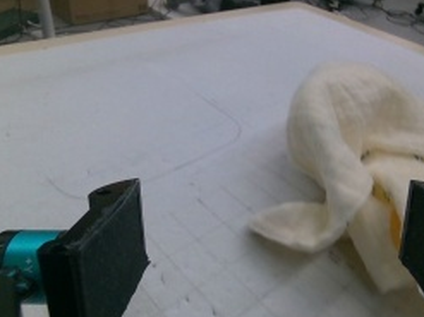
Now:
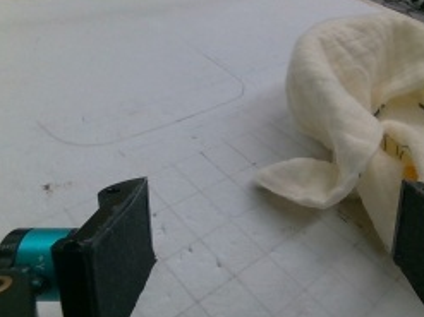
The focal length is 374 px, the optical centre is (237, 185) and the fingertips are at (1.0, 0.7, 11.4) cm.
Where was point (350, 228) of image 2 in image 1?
[341, 269]
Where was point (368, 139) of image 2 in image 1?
[358, 191]
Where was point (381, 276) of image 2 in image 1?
out of view
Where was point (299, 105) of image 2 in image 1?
[298, 145]
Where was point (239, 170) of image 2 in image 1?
[234, 216]
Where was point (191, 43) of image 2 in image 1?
[191, 87]
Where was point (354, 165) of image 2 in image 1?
[343, 214]
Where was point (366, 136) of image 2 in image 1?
[357, 187]
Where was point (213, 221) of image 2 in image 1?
[209, 269]
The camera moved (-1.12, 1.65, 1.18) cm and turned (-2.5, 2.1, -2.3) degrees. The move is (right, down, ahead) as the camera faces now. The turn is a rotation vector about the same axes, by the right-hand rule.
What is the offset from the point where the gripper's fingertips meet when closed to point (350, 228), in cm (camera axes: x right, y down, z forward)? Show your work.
Same point in image 1: (341, 269)
Lens distortion: small
Without the rotation = (341, 269) rotated by (2.5, -2.1, 2.3) degrees = (322, 255)
Disparity in x = 322 − 350 = -28 px
Pixels from centre = 322 − 237 = 85 px
Depth = (focal length × move right − pixels from centre × move ahead) / disparity = (374 × (-1.12) − 85 × 1.18) / (-28) = (-418.88 − 100.3) / (-28) = -519.18 / (-28) = 18.5 cm
Right of the camera = (x − centre x) × depth / focal length = (350 − 237) × 18.5 / 374 = 5.6 cm
Down from the camera = (y − centre y) × depth / focal length = (228 − 185) × 18.5 / 374 = 2.1 cm
Offset = (right, down, depth) − fingertips = (5.6, 2.1, 18.5) − (1.0, 0.7, 11.4) = (4.6, 1.4, 7.1) cm
Is that point where the fingertips would close? no
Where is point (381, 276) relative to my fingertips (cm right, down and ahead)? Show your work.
Same point in image 1: out of view, so can't triangulate
Depth by eye ≈ 17.3 cm
Right of the camera = (x − centre x) × depth / focal length = (381 − 237) × 17.3 / 374 = 6.7 cm
Down from the camera = (y − centre y) × depth / focal length = (276 − 185) × 17.3 / 374 = 4.2 cm
Offset = (right, down, depth) − fingertips = (6.7, 4.2, 17.3) − (1.0, 0.7, 11.4) = (5.7, 3.5, 5.9) cm
Is that point where the fingertips would close? no
